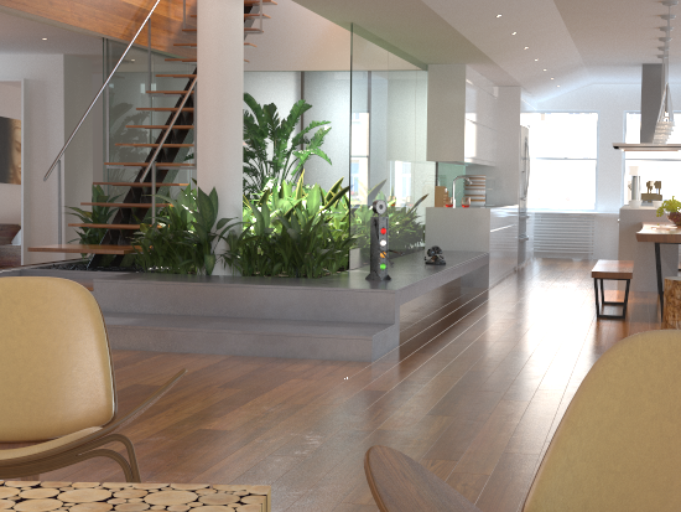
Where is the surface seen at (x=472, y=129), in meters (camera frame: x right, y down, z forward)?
(1.40, -1.34, 11.59)

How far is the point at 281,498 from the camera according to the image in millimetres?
3631

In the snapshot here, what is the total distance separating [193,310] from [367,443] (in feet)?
10.3

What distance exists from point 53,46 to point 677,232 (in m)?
6.38

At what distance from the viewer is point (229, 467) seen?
403 cm

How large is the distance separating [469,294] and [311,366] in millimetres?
4436

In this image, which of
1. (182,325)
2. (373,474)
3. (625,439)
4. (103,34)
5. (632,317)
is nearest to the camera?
(373,474)

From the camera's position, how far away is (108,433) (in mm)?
2932

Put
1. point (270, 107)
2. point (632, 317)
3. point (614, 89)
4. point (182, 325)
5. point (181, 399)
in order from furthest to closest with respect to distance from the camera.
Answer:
point (614, 89)
point (270, 107)
point (632, 317)
point (182, 325)
point (181, 399)

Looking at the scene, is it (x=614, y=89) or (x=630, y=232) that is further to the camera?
(x=614, y=89)

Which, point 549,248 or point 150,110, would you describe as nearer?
point 150,110

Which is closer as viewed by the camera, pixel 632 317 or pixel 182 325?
pixel 182 325

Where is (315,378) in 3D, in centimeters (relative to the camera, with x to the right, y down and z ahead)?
(-13, 65, 587)

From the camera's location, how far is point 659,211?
997 centimetres

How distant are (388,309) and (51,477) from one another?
3.39 metres

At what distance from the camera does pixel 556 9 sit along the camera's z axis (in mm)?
9119

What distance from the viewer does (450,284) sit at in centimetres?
1061

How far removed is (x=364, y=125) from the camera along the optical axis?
8.83 metres

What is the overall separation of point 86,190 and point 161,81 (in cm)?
200

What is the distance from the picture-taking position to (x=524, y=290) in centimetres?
1090

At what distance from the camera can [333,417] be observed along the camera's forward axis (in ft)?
16.1

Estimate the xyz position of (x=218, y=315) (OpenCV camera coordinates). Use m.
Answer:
(-0.80, 0.39, 7.30)

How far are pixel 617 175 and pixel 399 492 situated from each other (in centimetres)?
1429
